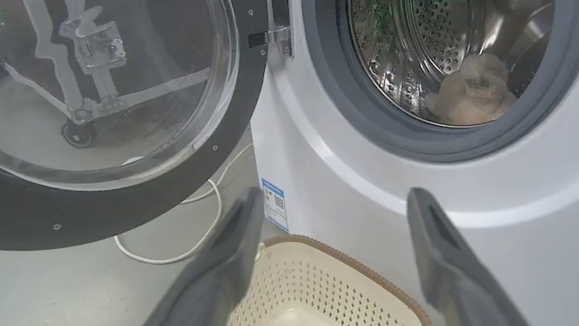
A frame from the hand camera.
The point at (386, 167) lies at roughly 50.5 cm from the camera.
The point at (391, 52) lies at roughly 70.2 cm from the camera.
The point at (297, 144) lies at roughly 61.1 cm from the camera.
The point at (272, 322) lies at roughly 62.5 cm from the camera.
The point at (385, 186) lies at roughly 51.9 cm from the camera.
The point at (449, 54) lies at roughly 73.8 cm from the camera.
